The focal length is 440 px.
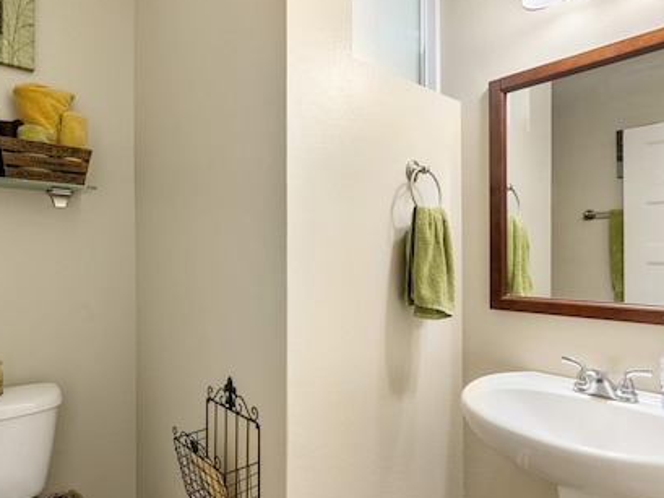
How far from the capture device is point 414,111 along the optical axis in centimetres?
145

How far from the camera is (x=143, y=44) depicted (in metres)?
1.69

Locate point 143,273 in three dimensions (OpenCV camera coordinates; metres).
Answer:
(-0.77, 0.10, 1.70)

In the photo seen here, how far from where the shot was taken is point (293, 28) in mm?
1086

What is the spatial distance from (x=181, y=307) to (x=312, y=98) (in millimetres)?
828

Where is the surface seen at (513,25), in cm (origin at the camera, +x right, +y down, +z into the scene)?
(59, -74, 153)

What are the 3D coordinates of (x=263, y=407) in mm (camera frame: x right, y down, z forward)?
(-184, 419, 1125)

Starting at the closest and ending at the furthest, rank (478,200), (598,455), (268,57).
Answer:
(598,455) → (268,57) → (478,200)

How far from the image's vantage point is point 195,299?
1.38 meters

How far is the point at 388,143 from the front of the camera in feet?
4.44

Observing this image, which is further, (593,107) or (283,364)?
(593,107)

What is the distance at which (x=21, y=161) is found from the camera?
1.33m

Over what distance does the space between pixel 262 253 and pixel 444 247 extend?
0.58 meters

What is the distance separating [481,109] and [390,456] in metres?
1.20

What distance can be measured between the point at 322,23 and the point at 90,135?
3.45ft

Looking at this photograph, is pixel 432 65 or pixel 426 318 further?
pixel 432 65

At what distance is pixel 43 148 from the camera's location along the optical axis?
1.37 meters

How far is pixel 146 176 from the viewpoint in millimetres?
1662

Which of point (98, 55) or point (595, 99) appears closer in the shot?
point (595, 99)

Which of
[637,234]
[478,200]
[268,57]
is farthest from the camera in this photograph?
[478,200]

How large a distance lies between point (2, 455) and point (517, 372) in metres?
1.65

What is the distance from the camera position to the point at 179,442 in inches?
54.9

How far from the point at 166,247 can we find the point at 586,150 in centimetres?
141
